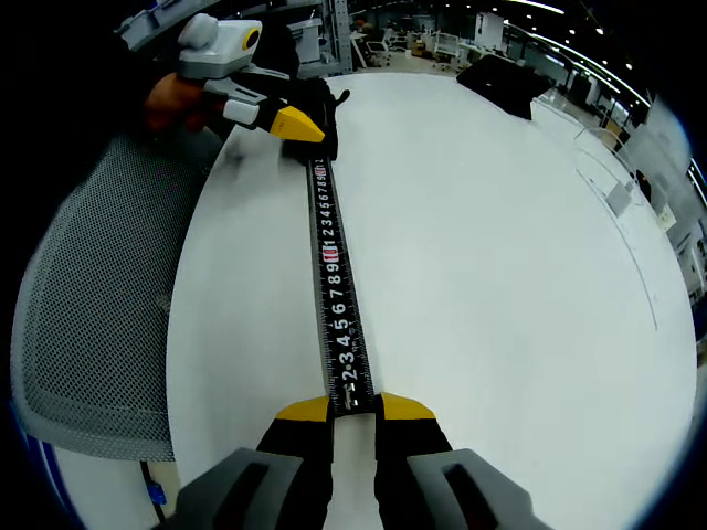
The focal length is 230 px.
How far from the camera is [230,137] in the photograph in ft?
0.992

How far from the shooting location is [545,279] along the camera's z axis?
14.2 cm

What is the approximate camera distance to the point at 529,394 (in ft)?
0.359

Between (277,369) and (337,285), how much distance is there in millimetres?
65

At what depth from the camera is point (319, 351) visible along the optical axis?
137mm

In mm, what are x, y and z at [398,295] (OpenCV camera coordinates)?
(27, 10, 148)

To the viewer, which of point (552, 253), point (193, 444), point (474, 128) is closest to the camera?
point (193, 444)

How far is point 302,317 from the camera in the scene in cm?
14.6

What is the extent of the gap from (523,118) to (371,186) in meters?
0.392

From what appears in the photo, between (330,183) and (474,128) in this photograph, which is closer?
(330,183)

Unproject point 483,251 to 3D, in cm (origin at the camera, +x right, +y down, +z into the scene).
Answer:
(9.6, -2.2, 15.6)

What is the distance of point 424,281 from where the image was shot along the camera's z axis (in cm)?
15.0

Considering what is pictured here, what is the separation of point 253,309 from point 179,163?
271mm

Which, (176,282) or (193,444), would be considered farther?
(176,282)

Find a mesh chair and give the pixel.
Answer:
(101,331)

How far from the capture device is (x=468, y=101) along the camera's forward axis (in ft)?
1.001

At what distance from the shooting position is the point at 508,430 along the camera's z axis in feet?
0.334

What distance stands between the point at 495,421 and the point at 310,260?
0.548ft
